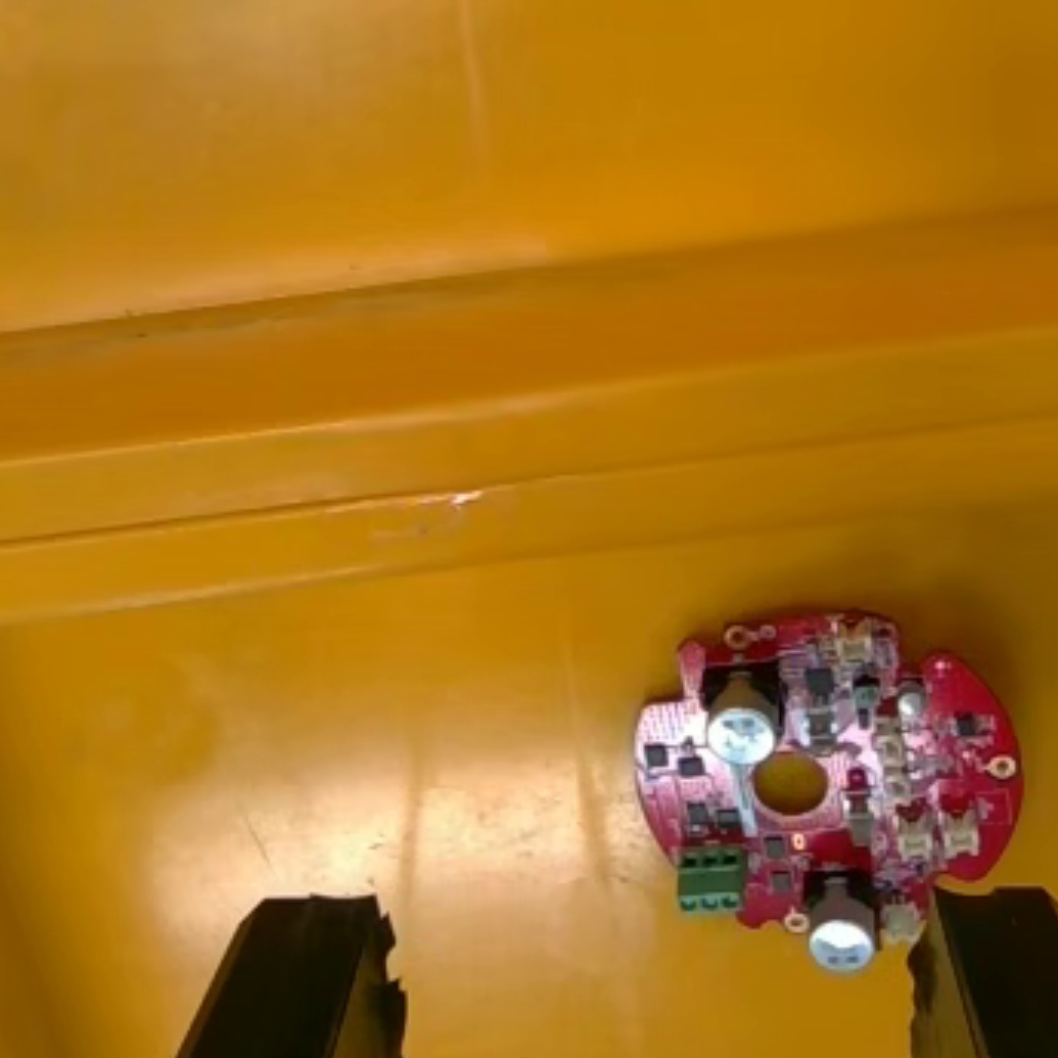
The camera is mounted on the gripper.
How wide does the circuit board @ (823,771) measure?
A. 0.01 meters
B. 0.09 meters
C. 0.03 meters
D. 0.05 meters
Answer: B
